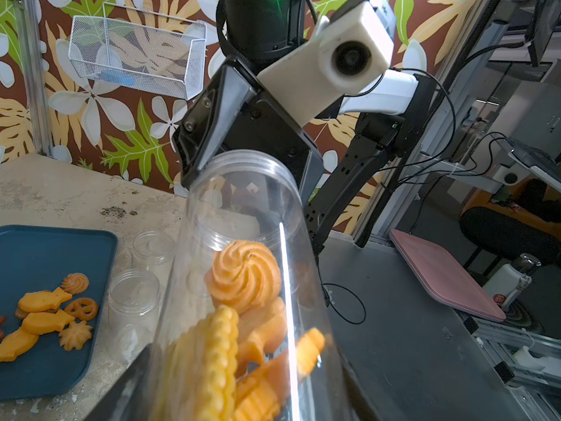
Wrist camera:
Query: Report the depth value at point [57, 26]. Answer in a sentence.
Result: Point [57, 26] sits about 60.0 centimetres away.
Query: Could you tell me how far apart point [3, 281] and point [479, 34] really are? Tell me briefly.
Result: Roughly 99.6 centimetres.
Query: Tell me: point [3, 281] or point [461, 1], which is nearer the camera? Tell me briefly.
Result: Closer: point [3, 281]
Query: Along the viewing direction, how far away is point [401, 51]? Tell me briefly.
Result: Somewhere near 65.1 centimetres.
Query: closer to camera: point [479, 34] or point [188, 126]? Answer in a sentence.
Result: Point [188, 126] sits closer.
